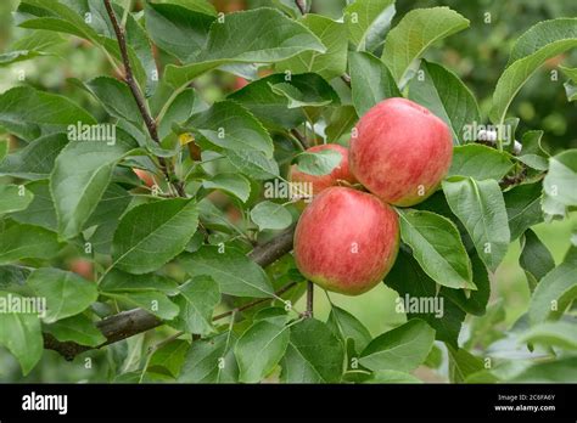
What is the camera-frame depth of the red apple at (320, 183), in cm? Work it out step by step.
Edges: (288, 178), (349, 162)
True span parallel to the image plane ≈ 4.3 cm
Span in the image = √((349 - 288)² + (178 - 162)²) = 63 px
Focal length ≈ 2460 px
Distance = focal length · true span / span in the image = 2460 · 4.3 / 63 = 167.9 cm
